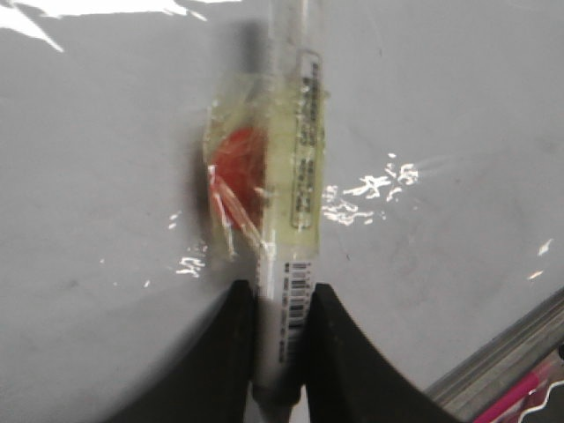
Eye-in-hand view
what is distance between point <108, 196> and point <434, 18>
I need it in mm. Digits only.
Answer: 130
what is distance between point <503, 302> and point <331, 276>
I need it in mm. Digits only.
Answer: 85
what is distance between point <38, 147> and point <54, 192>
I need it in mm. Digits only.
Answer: 11
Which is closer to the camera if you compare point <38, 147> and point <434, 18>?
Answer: point <38, 147>
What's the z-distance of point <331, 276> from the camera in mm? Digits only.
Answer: 142
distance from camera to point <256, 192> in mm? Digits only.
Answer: 103
